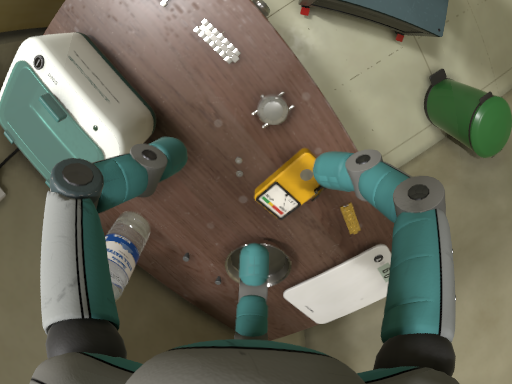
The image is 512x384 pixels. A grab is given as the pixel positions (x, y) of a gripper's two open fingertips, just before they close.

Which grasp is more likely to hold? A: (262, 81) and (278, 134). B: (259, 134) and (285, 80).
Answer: A

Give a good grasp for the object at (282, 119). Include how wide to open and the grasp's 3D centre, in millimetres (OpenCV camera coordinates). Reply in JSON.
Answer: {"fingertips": [[249, 87], [293, 128]], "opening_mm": 75, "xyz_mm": [20, -102, 308]}

